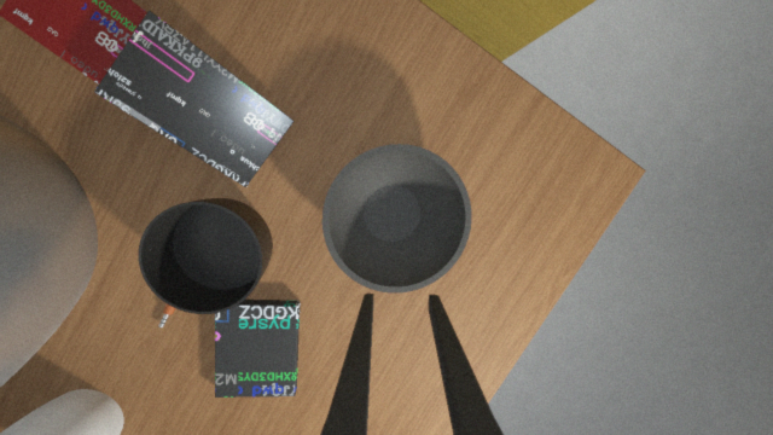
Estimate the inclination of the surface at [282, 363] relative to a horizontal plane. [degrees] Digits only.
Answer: 0
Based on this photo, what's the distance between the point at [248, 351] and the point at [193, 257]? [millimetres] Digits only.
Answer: 86
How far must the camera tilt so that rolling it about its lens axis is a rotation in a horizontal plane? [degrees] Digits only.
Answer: 12
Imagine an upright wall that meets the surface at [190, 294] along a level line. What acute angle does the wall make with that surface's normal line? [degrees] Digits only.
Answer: 88
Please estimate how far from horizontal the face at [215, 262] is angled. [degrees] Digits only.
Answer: 0
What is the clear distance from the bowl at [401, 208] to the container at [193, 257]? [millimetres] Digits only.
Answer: 43
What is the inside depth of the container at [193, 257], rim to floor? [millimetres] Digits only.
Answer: 37
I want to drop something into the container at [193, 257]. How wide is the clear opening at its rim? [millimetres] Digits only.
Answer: 75
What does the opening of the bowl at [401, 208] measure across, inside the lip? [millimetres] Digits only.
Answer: 99
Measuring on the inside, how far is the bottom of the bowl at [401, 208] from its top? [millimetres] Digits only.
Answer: 35
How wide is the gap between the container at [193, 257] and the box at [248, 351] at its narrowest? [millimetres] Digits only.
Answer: 7
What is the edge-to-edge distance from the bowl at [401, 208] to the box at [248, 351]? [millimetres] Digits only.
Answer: 58
